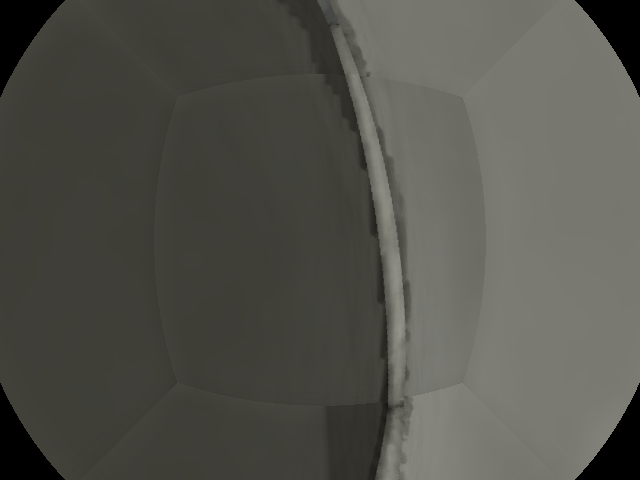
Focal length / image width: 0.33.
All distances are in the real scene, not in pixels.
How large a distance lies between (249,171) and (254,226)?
0.031 meters

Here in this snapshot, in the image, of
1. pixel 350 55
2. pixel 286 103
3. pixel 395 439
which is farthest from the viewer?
pixel 350 55

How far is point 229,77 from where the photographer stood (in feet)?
0.293

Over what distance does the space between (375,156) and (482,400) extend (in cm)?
122.9

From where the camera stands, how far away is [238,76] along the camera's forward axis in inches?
3.84

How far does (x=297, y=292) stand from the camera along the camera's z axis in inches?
5.59

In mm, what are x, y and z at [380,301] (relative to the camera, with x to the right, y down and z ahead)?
(231, 235, 762)

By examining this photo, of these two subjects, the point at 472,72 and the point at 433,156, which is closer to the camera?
the point at 472,72

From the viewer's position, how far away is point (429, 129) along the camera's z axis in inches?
3.78

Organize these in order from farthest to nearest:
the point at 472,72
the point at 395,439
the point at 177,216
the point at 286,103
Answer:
1. the point at 395,439
2. the point at 286,103
3. the point at 177,216
4. the point at 472,72

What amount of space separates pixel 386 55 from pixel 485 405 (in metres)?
0.238

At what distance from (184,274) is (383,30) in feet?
0.652

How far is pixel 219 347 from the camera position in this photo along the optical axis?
0.229ft

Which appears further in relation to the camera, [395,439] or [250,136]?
[395,439]

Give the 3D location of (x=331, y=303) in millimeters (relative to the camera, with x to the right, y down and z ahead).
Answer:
(12, 64, 208)

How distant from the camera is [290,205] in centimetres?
15.0

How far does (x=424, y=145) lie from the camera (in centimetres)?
11.8

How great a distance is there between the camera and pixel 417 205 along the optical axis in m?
0.206

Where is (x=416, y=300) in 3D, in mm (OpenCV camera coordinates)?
(168, 105, 332)

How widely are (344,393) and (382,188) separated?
1051 mm

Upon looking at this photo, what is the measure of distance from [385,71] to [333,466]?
44.0 centimetres

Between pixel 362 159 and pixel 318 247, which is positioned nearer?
pixel 318 247

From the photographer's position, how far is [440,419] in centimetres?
9.9
